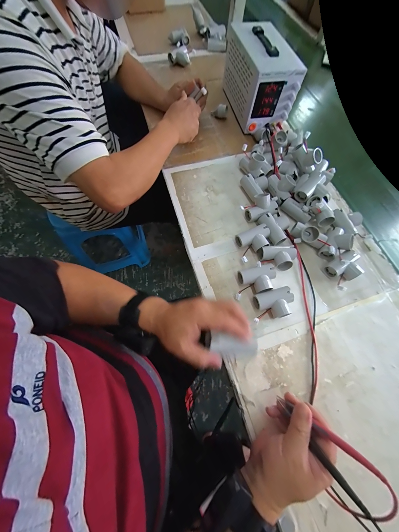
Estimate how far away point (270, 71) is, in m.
0.504
